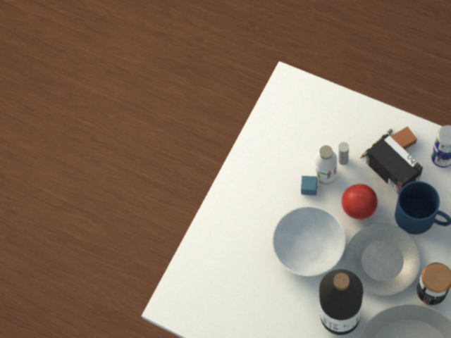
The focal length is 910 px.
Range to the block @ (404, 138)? Depth: 2.14 meters.
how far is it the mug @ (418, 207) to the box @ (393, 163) 0.13 meters
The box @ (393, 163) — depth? 2.06 meters or so.
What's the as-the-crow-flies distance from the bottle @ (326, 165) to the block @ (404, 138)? Roughly 0.23 meters in a straight line.
